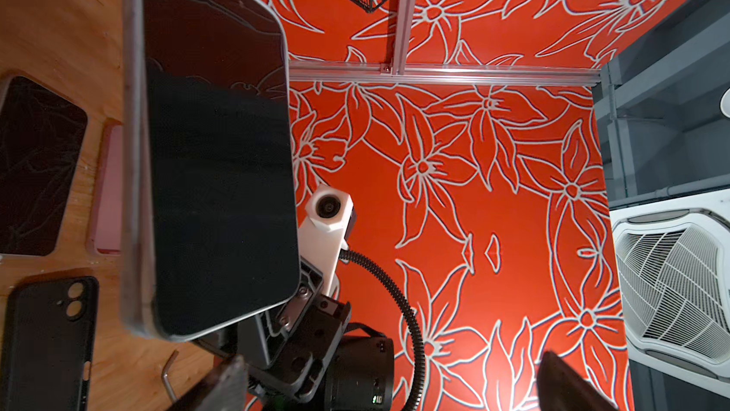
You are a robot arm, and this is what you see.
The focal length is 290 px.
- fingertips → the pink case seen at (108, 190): 16.7 in
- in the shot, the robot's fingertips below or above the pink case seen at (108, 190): below
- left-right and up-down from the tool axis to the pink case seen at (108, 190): 13.0 in left, 2.3 in down
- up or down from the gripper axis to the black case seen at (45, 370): down
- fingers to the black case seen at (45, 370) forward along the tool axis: 5.1 in
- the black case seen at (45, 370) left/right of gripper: left
